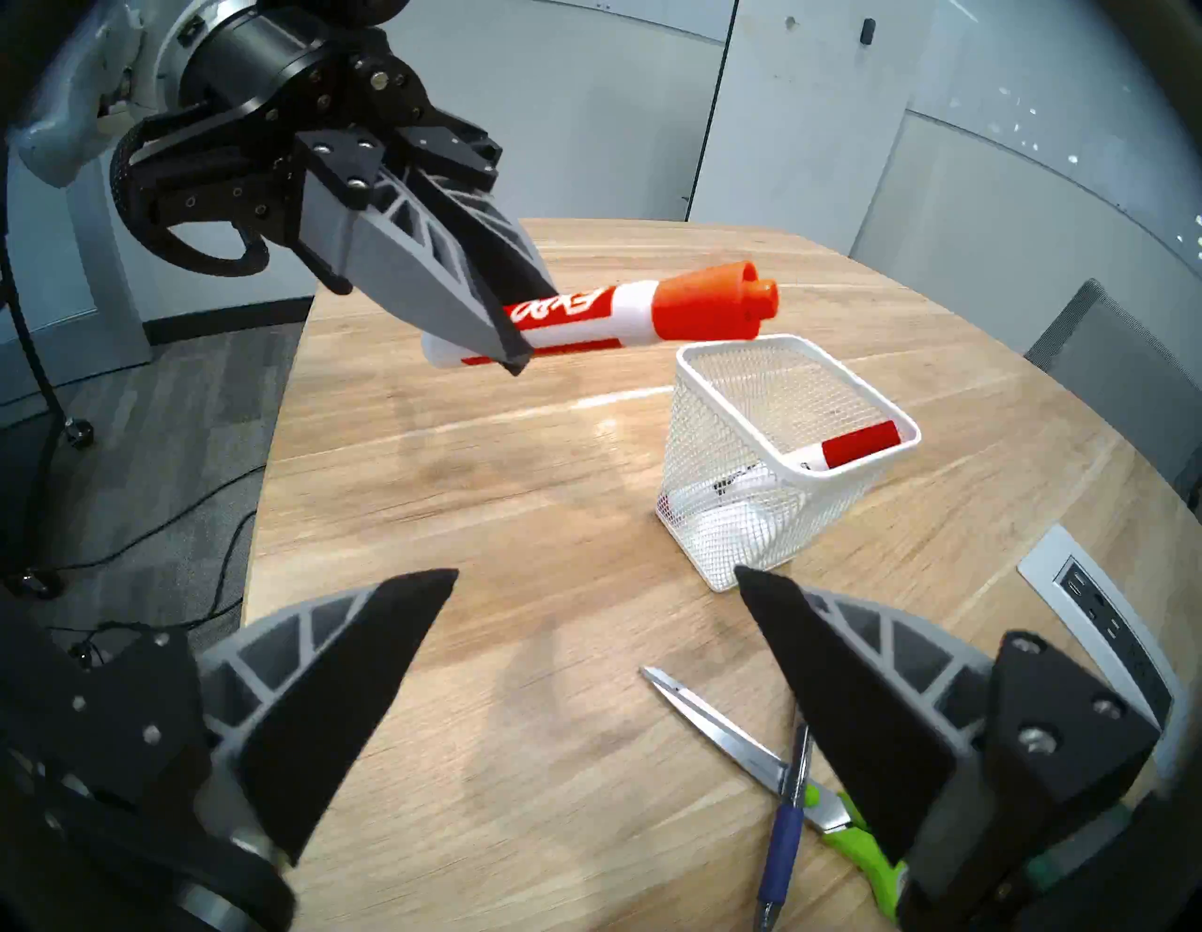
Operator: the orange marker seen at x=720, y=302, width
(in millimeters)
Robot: The real width of the orange marker seen at x=720, y=302 is roughly 16mm.
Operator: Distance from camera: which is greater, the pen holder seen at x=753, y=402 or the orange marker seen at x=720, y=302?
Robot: Comparing the orange marker seen at x=720, y=302 and the pen holder seen at x=753, y=402, the more distant object is the pen holder.
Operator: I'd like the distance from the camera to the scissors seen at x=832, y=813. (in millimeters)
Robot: The range from the camera to the scissors seen at x=832, y=813 is 166mm.
